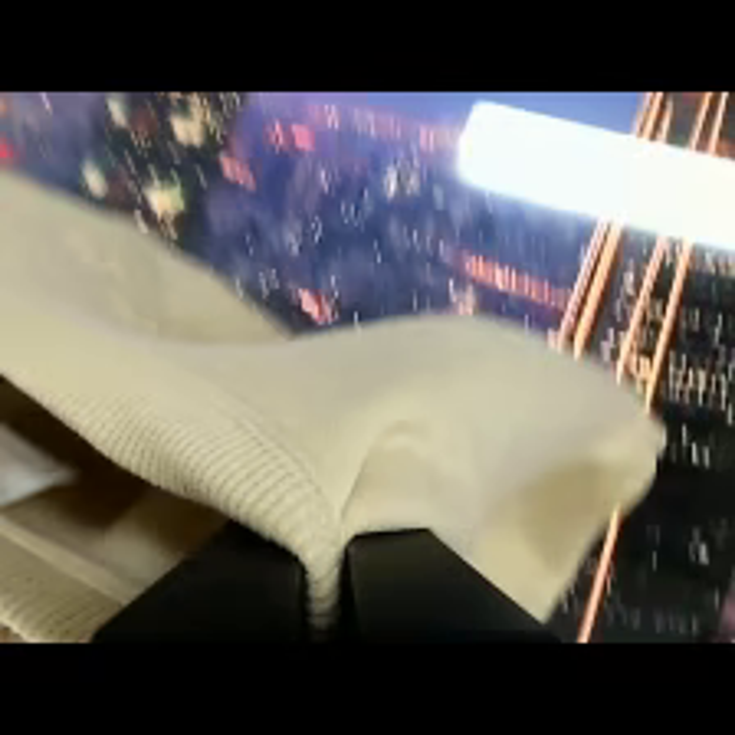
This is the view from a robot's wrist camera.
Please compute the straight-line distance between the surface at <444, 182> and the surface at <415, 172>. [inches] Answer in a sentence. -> The straight-line distance between the surface at <444, 182> and the surface at <415, 172> is 0.8 inches.
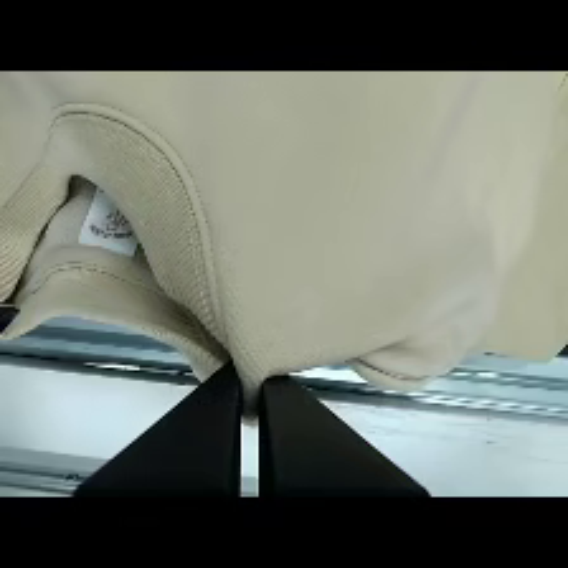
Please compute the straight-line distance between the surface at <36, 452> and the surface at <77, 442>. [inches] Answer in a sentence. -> The straight-line distance between the surface at <36, 452> and the surface at <77, 442> is 1.3 inches.
